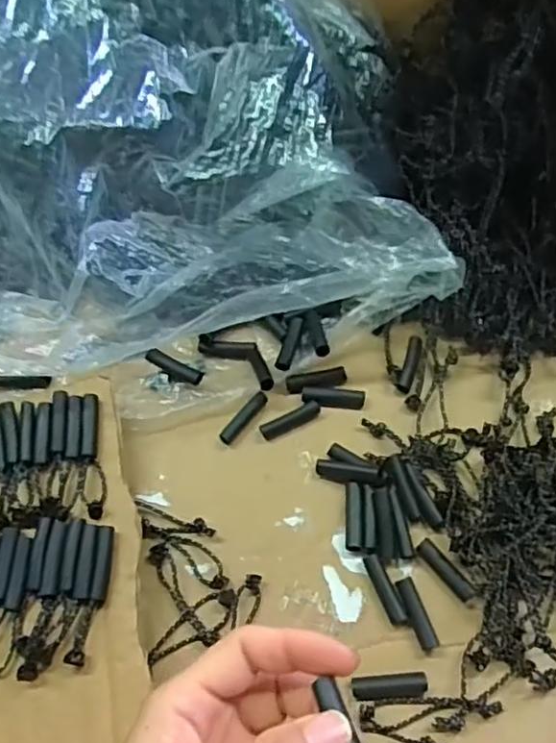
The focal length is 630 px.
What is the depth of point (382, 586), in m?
0.327
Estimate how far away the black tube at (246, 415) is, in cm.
37.7
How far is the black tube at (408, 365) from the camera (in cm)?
38.6
